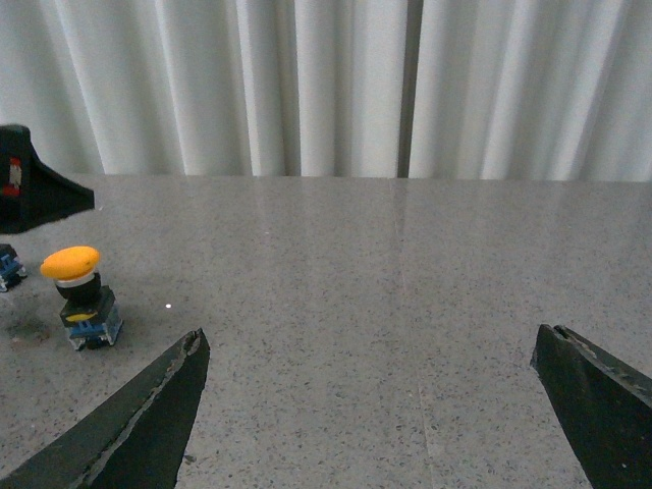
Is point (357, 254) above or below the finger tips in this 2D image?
above
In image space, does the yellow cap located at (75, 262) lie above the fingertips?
yes
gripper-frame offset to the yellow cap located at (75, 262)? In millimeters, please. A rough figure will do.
left: 191 millimetres, down: 86 millimetres, forward: 173 millimetres
